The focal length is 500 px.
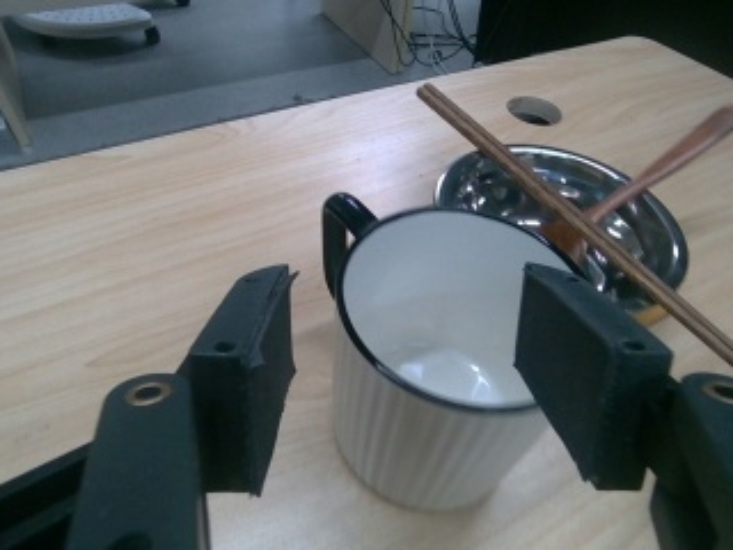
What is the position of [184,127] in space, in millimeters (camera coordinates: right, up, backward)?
(-521, 422, -1402)

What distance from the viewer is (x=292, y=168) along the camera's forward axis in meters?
0.362

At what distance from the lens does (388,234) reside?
191mm

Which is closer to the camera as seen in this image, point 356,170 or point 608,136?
point 356,170

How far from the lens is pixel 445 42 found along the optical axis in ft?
6.028

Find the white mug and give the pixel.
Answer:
(436, 363)

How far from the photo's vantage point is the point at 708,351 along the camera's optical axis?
0.282 m

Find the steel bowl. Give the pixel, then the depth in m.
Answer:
(514, 195), 0.311 m

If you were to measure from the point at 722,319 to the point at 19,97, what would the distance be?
66.86 inches

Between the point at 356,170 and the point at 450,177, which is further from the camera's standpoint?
the point at 356,170

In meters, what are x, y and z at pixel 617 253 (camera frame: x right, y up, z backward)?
(0.123, 0.011, -0.246)

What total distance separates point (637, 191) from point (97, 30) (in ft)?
5.940

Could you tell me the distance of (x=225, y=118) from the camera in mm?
1455

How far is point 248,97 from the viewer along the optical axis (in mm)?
1540

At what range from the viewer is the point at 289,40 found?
71.84 inches

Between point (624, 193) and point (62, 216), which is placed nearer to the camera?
point (624, 193)

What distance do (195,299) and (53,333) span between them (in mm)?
73

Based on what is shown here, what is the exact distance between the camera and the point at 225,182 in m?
0.345

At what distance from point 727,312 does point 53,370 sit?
37.7cm
